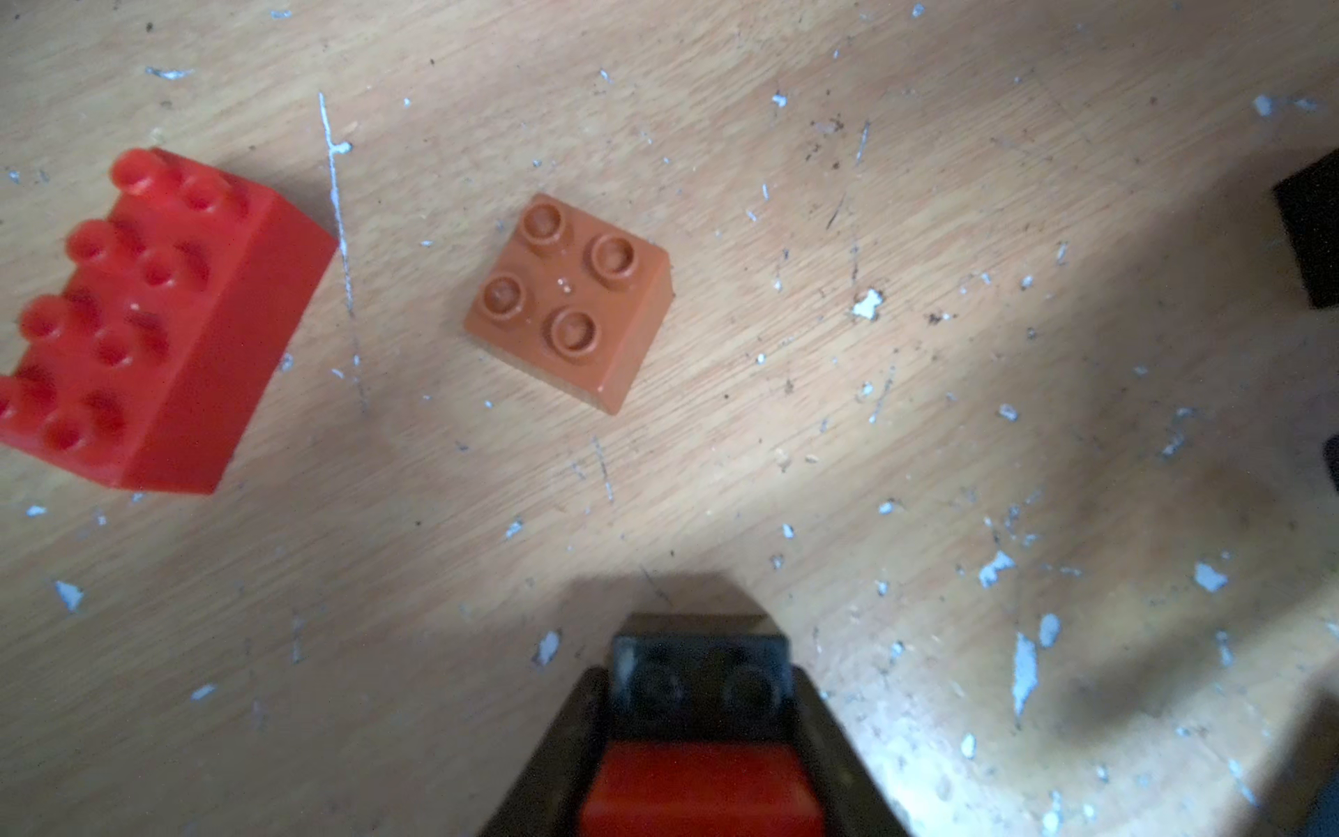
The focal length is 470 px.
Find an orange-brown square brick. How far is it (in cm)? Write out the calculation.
Position in the image: (569, 300)
Opposite edges: (535, 376), (611, 225)
Span in the image = √((611 − 535)² + (376 − 225)²) = 169 px
Actual span ≈ 3.1 cm
Distance from the camera = focal length × actual span ÷ span in the image = 470 × 3.1 ÷ 169 = 8.6 cm
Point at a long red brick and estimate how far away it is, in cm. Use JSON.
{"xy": [145, 326], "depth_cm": 9.1}
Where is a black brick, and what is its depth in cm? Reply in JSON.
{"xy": [699, 681], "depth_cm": 8.1}
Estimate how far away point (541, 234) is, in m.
0.10
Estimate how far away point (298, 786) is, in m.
0.09
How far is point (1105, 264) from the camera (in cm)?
11.3
